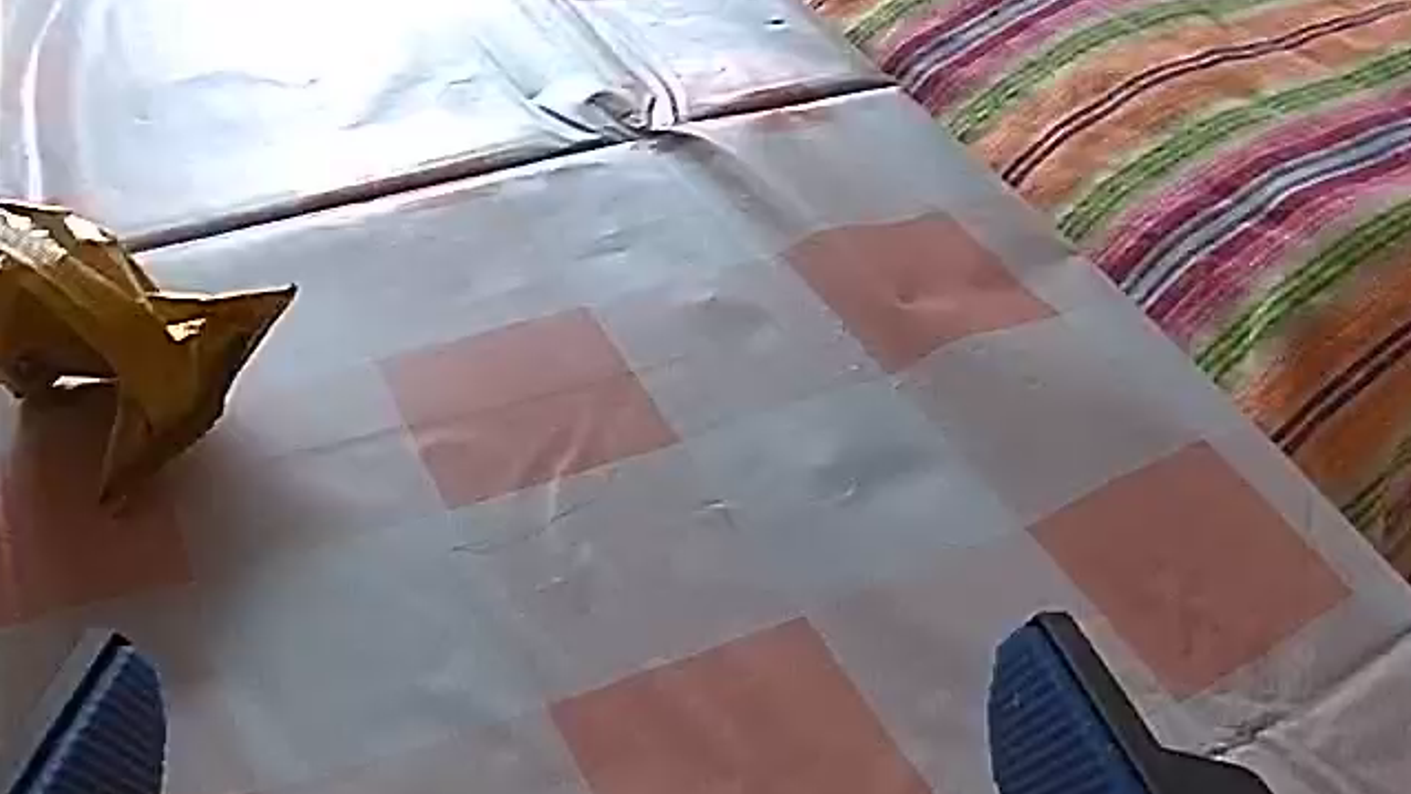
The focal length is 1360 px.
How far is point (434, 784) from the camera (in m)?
0.233
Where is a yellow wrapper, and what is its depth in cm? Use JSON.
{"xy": [67, 310], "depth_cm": 26.8}
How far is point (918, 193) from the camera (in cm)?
39.2
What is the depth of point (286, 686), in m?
0.250
